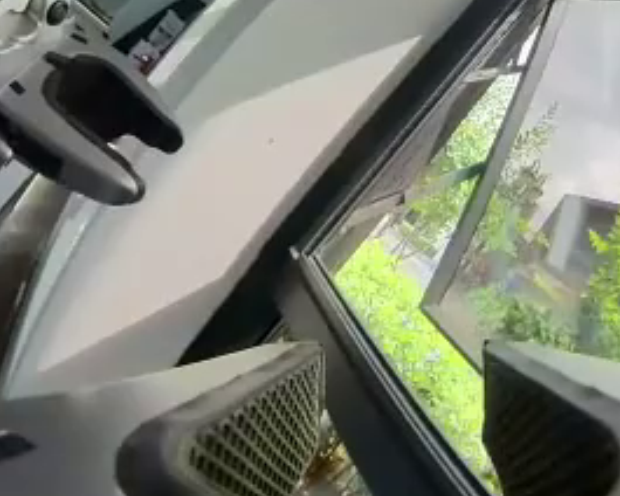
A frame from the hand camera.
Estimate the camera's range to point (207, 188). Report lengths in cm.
about 50.4 cm
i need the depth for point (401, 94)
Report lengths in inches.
about 20.3 in
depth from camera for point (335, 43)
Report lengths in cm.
about 44.4 cm
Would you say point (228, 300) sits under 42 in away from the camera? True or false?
true
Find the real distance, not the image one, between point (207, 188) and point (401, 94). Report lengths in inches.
about 12.9 in
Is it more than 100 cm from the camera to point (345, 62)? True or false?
false
